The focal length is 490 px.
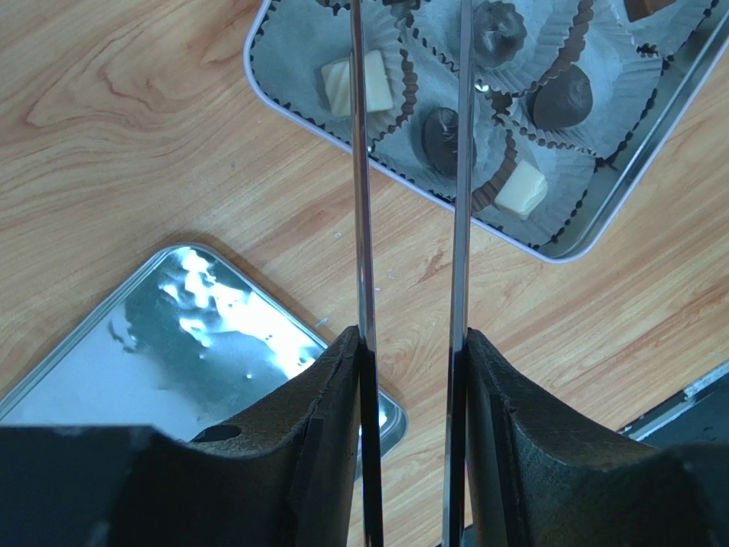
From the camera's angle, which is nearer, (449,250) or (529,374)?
(449,250)

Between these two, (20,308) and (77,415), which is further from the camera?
(77,415)

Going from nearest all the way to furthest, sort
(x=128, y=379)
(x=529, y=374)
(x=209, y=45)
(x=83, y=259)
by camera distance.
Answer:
(x=209, y=45) < (x=83, y=259) < (x=128, y=379) < (x=529, y=374)

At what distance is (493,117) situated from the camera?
0.783ft

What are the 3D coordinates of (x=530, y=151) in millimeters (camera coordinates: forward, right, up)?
(246, 85, 63)

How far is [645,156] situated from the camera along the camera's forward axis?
0.231 meters

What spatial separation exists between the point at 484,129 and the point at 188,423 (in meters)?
0.241

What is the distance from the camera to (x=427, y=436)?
33.7 centimetres

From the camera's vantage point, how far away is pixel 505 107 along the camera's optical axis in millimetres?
236

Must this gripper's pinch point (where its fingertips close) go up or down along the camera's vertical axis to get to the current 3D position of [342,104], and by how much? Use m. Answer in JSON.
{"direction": "up", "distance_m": 0.097}

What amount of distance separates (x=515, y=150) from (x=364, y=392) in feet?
0.566

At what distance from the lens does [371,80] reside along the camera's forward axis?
0.739ft

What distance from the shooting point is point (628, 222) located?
300mm

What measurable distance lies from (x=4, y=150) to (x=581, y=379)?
1.182 feet

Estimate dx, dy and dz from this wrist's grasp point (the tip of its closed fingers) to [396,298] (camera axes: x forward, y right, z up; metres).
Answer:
(0.149, 0.004, 0.005)

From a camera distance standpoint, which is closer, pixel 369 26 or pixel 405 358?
pixel 369 26

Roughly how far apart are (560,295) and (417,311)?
9.6cm

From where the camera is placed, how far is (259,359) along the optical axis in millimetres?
298

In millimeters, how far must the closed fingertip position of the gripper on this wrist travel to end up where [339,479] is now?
65

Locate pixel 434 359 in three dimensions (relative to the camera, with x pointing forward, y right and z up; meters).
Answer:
(0.316, 0.046, -0.056)

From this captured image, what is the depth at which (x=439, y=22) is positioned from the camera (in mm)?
217

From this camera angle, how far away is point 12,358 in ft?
0.918

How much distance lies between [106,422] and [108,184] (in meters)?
0.139

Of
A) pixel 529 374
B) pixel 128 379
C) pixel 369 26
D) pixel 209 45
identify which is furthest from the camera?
pixel 529 374

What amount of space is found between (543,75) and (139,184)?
0.678ft

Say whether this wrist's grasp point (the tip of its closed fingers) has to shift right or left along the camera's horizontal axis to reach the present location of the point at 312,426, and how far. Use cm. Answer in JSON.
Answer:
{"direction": "left", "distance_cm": 2.3}

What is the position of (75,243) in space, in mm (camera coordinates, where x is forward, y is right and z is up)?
(263, -144, 15)
